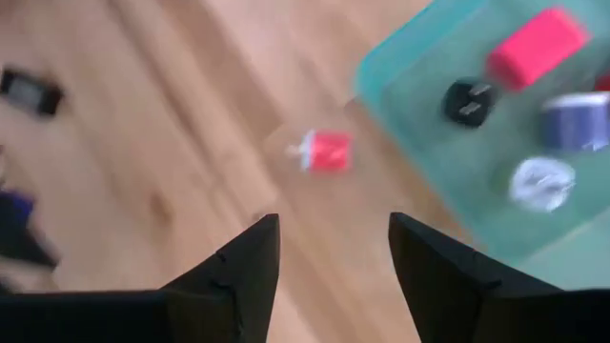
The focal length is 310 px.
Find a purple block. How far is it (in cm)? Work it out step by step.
Pixel: (575, 120)
Endpoints: (574, 93), (574, 151)
Apparent span = 151 − 93 = 58 px
Real span ≈ 3.5 cm
Distance = focal length × real span ÷ apparent span = 310 × 3.5 ÷ 58 = 18.7 cm
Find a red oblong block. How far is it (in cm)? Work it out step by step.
Pixel: (536, 43)
Endpoints: (519, 27), (550, 70)
Apparent span = √((550 − 519)² + (70 − 27)²) = 53 px
Real span ≈ 3.2 cm
Distance = focal length × real span ÷ apparent span = 310 × 3.2 ÷ 53 = 18.7 cm
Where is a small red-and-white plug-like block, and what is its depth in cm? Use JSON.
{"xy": [324, 151], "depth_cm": 22.4}
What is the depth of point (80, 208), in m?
0.314
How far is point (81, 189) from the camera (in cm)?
31.3
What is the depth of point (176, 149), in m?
0.286
